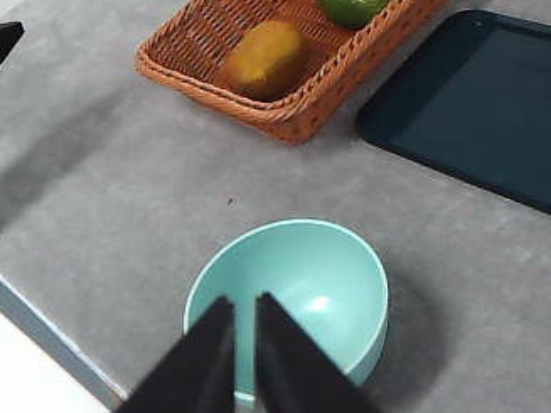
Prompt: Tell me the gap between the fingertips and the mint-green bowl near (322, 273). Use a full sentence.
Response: The distance from the fingertips to the mint-green bowl is 36 cm.

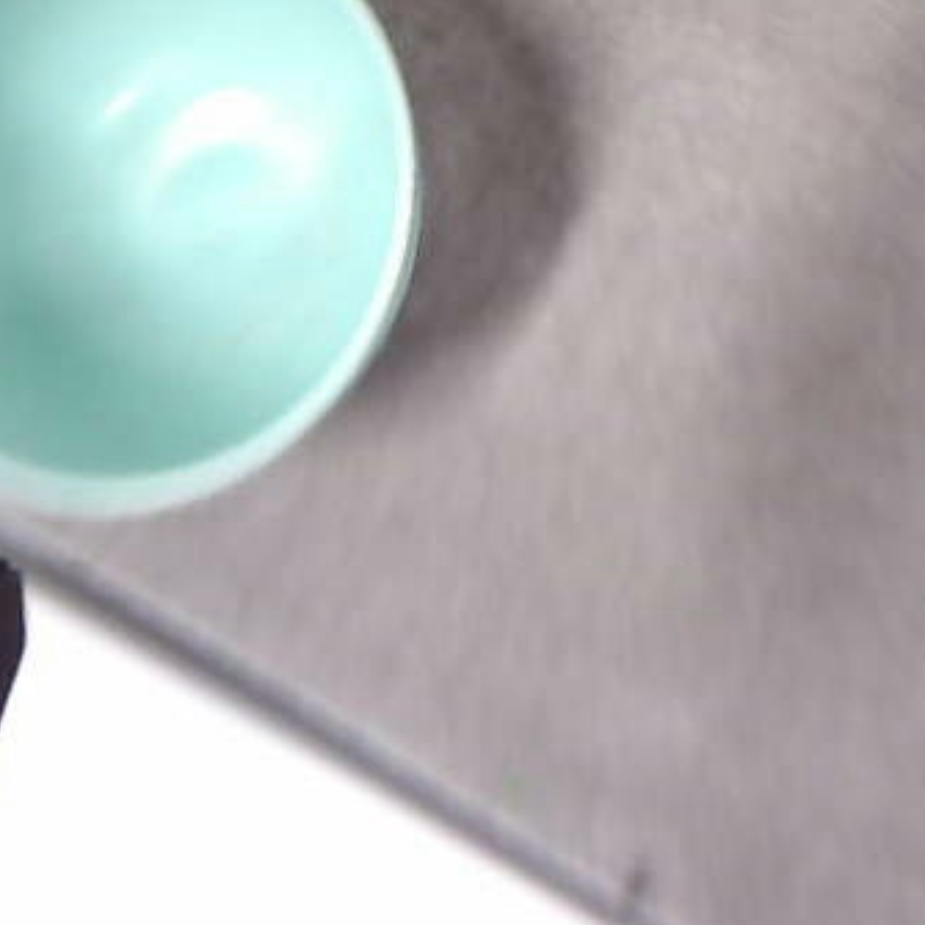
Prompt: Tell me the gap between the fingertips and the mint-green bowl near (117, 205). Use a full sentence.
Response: The distance from the fingertips to the mint-green bowl is 19 cm.

